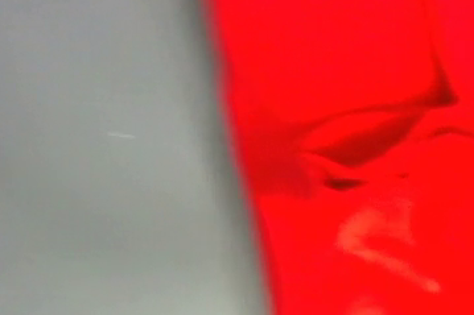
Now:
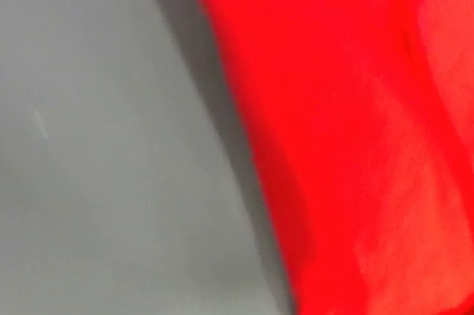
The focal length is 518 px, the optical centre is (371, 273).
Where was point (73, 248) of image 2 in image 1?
[129, 231]
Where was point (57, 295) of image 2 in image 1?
[114, 270]
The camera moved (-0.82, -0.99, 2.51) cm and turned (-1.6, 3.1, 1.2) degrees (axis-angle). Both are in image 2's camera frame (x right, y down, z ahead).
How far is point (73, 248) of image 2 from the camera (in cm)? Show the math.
Match in image 1: (129, 231)
Lens distortion: small
Corrected for the turn = (129, 231) rotated by (1.6, -3.1, -1.2) degrees = (92, 221)
Parallax in y = 221 − 248 = -27 px
Pixels from centre = 221 − 273 = -52 px
Depth = (focal length × move down − pixels from centre × move ahead) / parallax = (518 × (-0.99) − (-52) × 2.51) / (-27) = (-512.82 − (-130.52)) / (-27) = -382.3 / (-27) = 14.2 cm
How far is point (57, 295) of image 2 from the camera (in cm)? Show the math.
Match in image 1: (114, 270)
Lens distortion: small
Corrected for the turn = (114, 270) rotated by (1.6, -3.1, -1.2) degrees = (78, 261)
Parallax in y = 261 − 295 = -34 px
Pixels from centre = 261 − 273 = -12 px
Depth = (focal length × move down − pixels from centre × move ahead) / parallax = (518 × (-0.99) − (-12) × 2.51) / (-34) = (-512.82 − (-30.12)) / (-34) = -482.7 / (-34) = 14.2 cm
